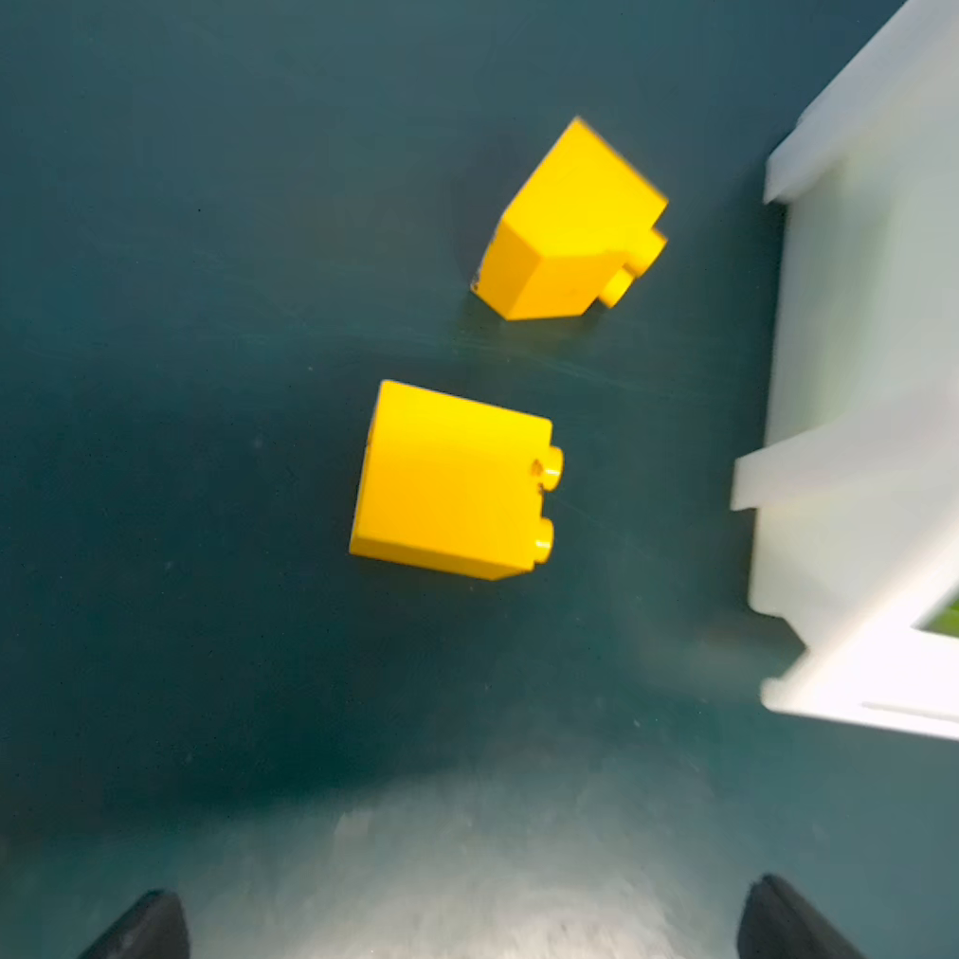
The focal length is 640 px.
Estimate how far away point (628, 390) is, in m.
0.179
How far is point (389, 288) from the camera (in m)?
0.167
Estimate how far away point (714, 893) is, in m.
0.171
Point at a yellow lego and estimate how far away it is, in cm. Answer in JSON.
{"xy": [462, 462], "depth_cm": 13.7}
